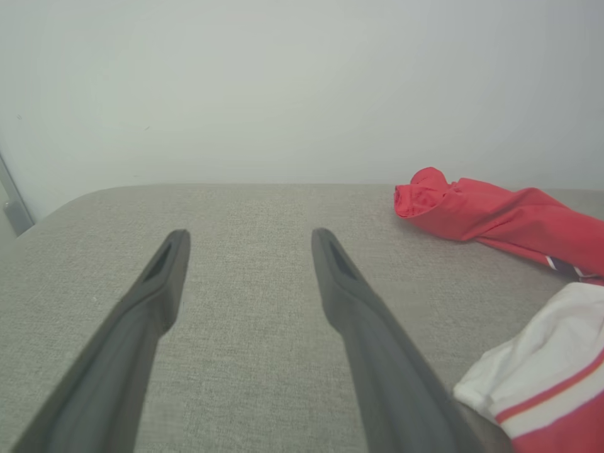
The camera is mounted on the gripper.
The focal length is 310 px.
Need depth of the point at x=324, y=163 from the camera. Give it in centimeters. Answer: 64.7 cm
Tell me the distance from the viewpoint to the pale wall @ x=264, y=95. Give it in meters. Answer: 0.572 m
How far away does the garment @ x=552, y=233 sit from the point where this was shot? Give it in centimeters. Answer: 28.3 cm
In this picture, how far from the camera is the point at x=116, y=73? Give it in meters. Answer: 0.546 m
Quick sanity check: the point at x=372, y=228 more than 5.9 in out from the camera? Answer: Yes
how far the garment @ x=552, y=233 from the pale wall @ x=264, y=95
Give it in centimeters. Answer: 47.8 cm
